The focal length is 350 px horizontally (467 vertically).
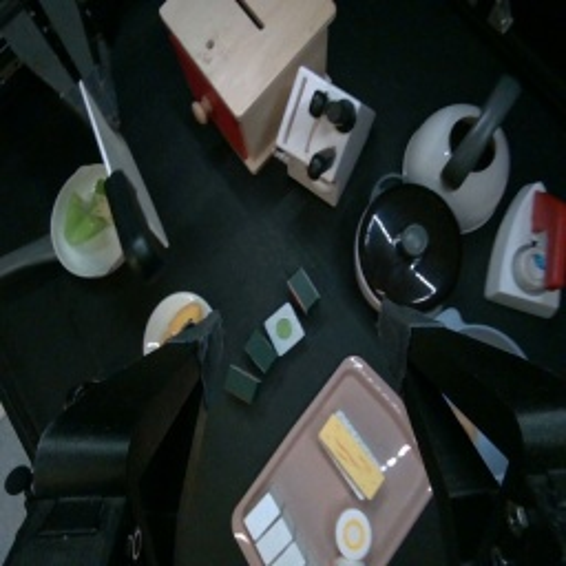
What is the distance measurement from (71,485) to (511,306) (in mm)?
486

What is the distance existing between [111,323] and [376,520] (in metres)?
0.386

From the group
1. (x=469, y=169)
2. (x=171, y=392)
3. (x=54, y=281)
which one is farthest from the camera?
(x=54, y=281)

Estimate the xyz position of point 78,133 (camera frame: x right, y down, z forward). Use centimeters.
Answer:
(-31.9, -17.1, 53.3)

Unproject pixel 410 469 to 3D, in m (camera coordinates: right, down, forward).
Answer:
(0.147, 0.166, 0.406)

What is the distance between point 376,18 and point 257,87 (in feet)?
0.872

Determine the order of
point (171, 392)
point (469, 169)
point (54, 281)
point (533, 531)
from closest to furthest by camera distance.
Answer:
point (533, 531)
point (171, 392)
point (469, 169)
point (54, 281)

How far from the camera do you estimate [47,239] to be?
1.544 ft

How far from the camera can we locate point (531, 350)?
1.383ft

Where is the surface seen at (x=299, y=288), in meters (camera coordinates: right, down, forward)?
(0.018, 0.007, 0.427)

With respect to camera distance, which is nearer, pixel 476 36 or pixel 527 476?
pixel 527 476

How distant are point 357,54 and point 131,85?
0.351 meters

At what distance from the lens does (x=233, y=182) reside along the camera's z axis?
0.495m

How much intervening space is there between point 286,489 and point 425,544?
0.164 meters

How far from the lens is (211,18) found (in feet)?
1.327

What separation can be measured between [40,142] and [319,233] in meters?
0.446

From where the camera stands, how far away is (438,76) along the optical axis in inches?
19.80

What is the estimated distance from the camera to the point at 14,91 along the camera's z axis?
0.554m

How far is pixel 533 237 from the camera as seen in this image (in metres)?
0.412

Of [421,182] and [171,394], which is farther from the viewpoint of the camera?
[421,182]

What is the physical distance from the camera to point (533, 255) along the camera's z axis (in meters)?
0.397

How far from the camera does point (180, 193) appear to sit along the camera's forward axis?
1.636ft

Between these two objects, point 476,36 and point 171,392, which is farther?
point 476,36
